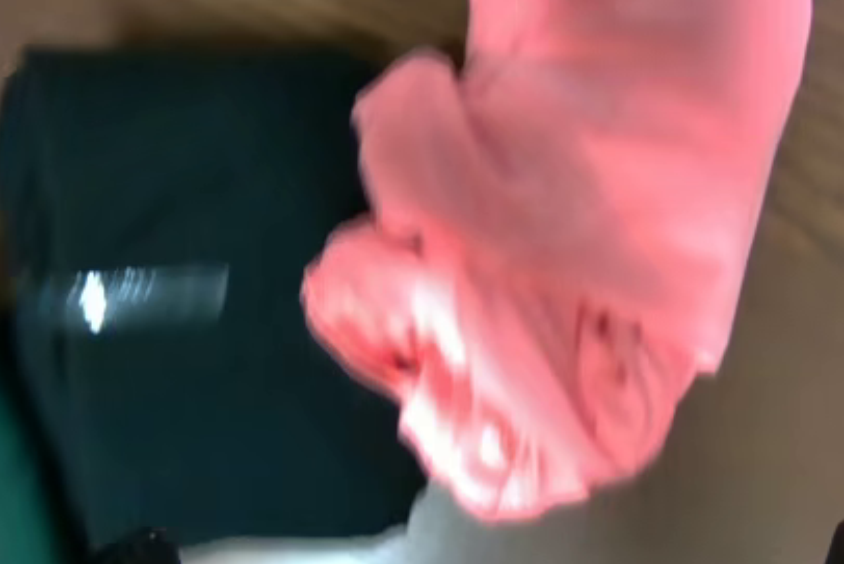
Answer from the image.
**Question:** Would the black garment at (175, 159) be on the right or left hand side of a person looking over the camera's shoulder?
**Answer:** left

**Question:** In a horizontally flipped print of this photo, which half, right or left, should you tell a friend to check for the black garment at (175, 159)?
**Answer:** right

